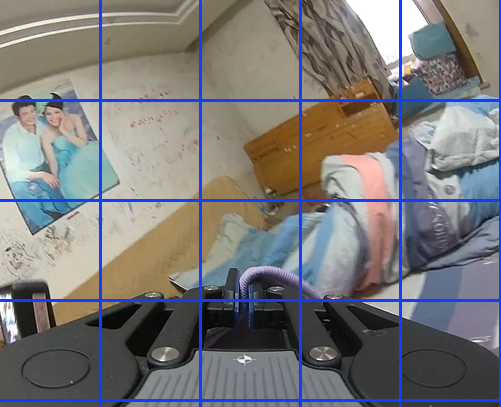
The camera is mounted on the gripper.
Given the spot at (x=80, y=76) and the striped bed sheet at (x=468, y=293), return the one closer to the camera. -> the striped bed sheet at (x=468, y=293)
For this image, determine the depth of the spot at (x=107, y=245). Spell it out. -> one hundred forty-nine centimetres
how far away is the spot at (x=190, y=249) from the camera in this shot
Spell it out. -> one hundred seventy centimetres
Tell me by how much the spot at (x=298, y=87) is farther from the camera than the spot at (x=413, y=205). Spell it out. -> one hundred eighty-seven centimetres
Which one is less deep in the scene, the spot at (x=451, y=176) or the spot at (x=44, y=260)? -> the spot at (x=451, y=176)
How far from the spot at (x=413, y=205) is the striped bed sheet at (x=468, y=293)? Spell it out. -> thirty-four centimetres
